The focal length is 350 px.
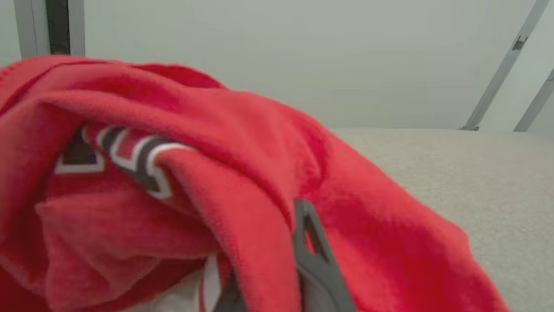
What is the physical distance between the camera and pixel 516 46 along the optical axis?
0.917m

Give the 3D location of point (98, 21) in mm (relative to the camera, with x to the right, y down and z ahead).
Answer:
(-234, -175, 472)

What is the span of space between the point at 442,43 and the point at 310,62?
0.357 meters

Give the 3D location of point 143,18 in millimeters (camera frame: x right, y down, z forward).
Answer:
(-184, -188, 497)

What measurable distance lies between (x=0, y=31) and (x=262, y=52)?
0.357 metres

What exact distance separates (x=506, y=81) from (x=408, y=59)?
377mm

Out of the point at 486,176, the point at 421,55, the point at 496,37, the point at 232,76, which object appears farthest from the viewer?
the point at 496,37

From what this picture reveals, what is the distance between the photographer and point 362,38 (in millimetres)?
688

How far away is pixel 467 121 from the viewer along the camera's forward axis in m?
1.048

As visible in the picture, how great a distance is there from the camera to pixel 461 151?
38.7 centimetres

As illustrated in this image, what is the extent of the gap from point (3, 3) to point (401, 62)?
0.692 meters

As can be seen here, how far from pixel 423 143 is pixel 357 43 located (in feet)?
1.193

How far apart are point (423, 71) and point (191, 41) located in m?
0.556

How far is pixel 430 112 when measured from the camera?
0.939 meters

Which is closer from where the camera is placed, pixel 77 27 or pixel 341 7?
pixel 77 27

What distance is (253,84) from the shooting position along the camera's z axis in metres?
0.631

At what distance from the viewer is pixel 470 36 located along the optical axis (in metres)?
0.833

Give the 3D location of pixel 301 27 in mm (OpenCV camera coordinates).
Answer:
(42, -220, 616)

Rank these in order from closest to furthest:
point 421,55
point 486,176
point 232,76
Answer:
point 486,176, point 232,76, point 421,55

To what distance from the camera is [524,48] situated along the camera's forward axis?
89.6 cm

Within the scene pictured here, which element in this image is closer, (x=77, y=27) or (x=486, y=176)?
(x=486, y=176)

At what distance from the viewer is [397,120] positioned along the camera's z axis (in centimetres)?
88.8

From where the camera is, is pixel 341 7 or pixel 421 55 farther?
pixel 421 55
